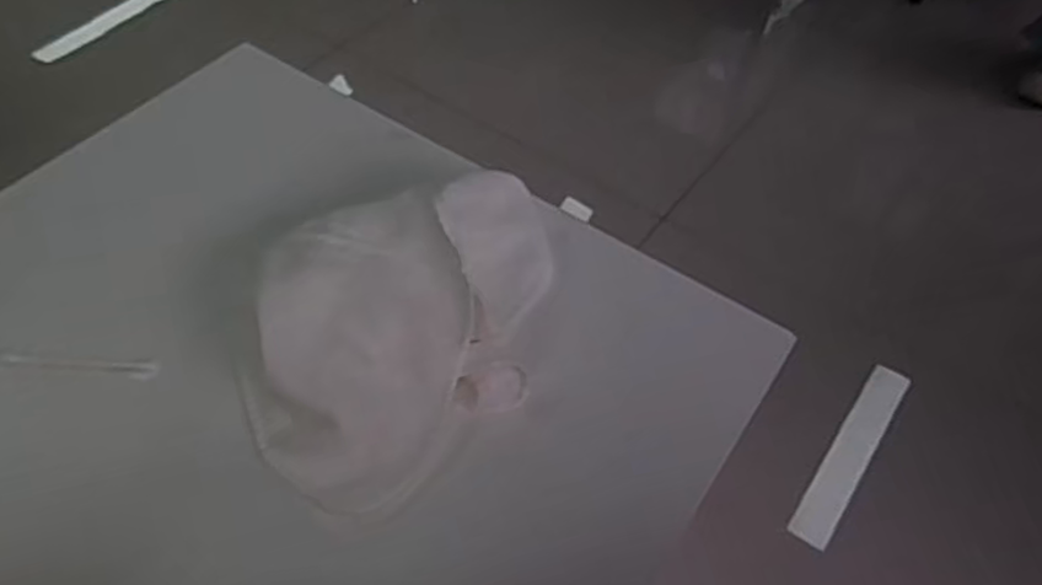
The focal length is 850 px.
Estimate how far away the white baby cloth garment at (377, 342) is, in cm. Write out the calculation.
Edge pixels: (395, 195), (395, 503)
Actual size ≈ 14.4 cm
Apparent size = 503 - 195 = 308 px
Distance from the camera = focal length · actual size / apparent size = 850 · 14.4 / 308 = 39.7 cm
